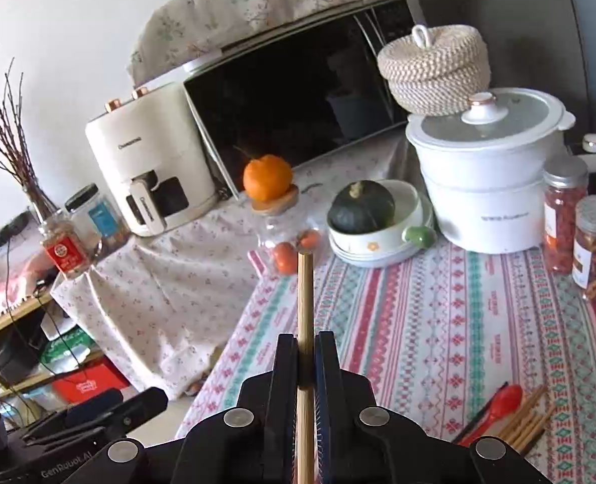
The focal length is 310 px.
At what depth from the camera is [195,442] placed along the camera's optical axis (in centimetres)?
6.8

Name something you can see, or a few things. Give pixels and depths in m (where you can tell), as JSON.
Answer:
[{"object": "red spoon", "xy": [500, 404], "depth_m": 0.312}, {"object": "bench", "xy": [455, 307], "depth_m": 0.449}, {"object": "single wooden chopstick", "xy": [305, 291]}]

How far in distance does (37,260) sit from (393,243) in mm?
941

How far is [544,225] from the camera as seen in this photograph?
408 millimetres

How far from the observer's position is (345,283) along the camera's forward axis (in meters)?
0.575

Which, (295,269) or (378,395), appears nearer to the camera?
(378,395)

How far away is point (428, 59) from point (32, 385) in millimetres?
1379

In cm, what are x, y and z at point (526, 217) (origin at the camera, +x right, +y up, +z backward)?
(30.1, 3.2, -42.0)

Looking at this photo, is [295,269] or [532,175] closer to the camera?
[532,175]

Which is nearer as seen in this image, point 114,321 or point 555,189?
point 555,189

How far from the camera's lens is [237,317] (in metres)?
0.881

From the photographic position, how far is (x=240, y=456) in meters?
0.070

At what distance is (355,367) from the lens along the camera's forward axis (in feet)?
1.445

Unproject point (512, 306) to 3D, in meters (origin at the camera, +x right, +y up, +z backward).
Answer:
(0.271, -0.081, -0.407)

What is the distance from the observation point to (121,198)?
2.468ft

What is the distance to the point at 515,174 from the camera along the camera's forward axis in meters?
0.388

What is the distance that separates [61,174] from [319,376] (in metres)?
1.095

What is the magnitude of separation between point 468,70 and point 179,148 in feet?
1.880
